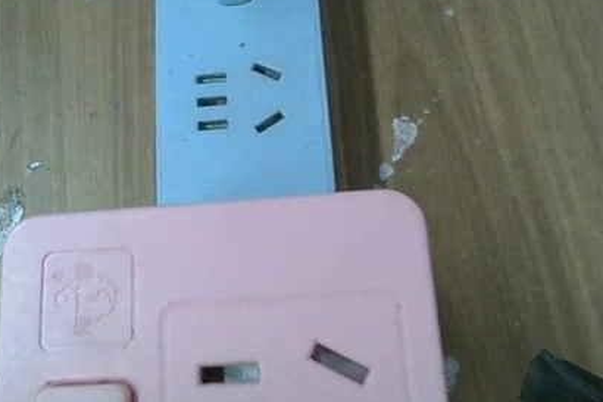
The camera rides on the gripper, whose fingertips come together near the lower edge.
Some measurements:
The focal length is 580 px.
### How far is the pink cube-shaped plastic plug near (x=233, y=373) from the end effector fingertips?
The pink cube-shaped plastic plug near (x=233, y=373) is 0.024 m away.

